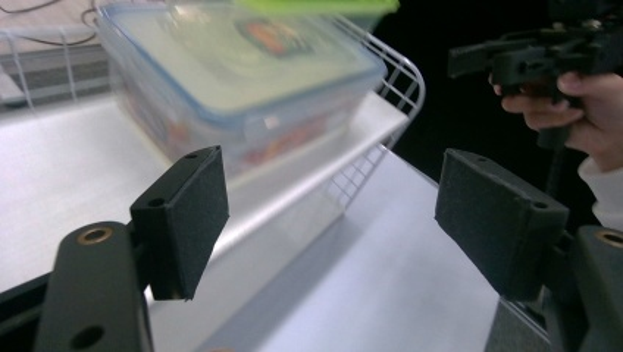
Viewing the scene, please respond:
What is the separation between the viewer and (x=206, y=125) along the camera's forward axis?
0.17 m

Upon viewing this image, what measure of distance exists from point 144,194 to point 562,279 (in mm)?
98

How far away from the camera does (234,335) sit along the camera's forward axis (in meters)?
0.35

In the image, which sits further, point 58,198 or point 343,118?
point 343,118

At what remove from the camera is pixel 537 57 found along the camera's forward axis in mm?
235

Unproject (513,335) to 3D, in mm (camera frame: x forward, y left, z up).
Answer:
(483, -308, -243)

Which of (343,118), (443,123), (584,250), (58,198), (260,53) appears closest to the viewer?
(584,250)

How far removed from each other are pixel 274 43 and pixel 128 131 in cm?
12.2

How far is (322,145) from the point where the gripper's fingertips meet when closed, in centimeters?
17.8

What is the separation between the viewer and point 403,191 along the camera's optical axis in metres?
0.63

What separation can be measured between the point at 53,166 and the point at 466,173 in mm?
221

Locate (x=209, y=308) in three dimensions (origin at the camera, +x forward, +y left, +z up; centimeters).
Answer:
(34.2, 11.0, -14.3)

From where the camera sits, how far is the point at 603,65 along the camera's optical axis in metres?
0.24

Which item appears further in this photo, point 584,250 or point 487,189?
point 487,189

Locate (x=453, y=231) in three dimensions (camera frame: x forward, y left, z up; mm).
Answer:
(100, -45, -17)

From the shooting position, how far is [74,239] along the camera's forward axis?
6.7cm

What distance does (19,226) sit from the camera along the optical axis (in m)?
0.16

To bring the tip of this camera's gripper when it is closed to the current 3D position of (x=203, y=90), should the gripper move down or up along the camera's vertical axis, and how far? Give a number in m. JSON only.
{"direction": "up", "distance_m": 0.042}

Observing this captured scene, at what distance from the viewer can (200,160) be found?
95 millimetres

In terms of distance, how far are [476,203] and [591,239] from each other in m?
0.03

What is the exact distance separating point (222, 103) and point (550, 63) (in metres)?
0.24

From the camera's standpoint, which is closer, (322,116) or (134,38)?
(134,38)

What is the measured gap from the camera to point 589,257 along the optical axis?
6.2 cm

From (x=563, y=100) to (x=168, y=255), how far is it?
0.35 metres

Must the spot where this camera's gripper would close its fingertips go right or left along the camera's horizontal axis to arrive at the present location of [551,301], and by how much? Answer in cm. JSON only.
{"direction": "right", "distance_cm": 5.0}

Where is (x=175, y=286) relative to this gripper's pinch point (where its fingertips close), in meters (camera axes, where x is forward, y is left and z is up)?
(-0.029, 0.038, -0.032)

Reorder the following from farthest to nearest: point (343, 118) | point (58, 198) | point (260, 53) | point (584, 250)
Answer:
1. point (343, 118)
2. point (260, 53)
3. point (58, 198)
4. point (584, 250)
